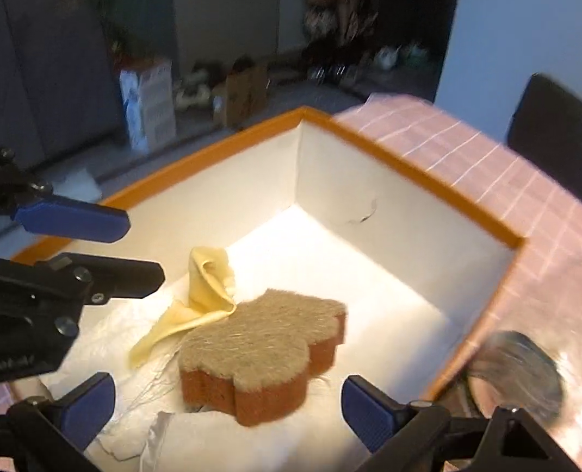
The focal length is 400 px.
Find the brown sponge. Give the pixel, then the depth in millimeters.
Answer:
[264, 346], 219 millimeters

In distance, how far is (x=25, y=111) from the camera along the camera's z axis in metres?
1.333

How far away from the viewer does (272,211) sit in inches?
15.52

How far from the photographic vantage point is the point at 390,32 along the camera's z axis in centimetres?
267.7

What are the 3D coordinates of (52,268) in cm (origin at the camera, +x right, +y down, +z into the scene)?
(-8.1, 0.9, 12.3)

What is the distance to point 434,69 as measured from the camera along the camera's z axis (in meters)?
2.842

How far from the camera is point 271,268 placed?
0.360 metres

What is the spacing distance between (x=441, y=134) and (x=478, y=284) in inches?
13.84

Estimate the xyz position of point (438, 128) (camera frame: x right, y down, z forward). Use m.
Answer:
(0.229, -0.168, 0.588)

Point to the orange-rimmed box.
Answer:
(427, 177)

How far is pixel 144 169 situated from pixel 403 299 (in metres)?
1.561

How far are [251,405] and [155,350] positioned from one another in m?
0.110

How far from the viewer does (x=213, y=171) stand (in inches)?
11.73

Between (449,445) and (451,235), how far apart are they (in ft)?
0.772

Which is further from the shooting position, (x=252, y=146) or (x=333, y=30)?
(x=333, y=30)

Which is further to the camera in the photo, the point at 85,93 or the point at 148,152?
the point at 148,152

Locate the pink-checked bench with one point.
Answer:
(551, 221)

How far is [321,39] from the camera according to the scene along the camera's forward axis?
251.2 centimetres

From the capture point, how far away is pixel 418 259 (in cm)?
32.8

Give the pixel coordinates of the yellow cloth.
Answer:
(201, 297)

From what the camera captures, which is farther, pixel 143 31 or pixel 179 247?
pixel 143 31
